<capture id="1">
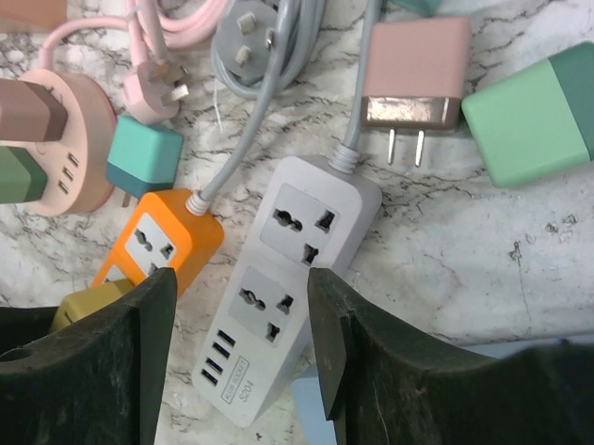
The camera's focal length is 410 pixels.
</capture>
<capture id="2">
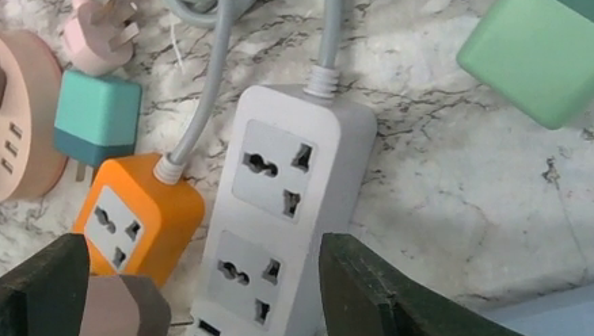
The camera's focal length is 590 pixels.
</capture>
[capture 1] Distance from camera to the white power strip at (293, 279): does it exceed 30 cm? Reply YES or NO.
NO
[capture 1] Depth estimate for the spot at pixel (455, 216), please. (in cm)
The camera is 20.0 cm from the spot at pixel (455, 216).
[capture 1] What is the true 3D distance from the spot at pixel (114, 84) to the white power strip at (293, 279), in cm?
About 19.8 cm.
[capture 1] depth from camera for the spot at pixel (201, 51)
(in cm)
24.8 cm from the camera.
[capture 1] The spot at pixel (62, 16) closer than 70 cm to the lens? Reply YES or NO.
YES
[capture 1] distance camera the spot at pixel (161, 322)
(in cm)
About 12.0 cm from the camera.
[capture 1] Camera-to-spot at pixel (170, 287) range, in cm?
13.5 cm.
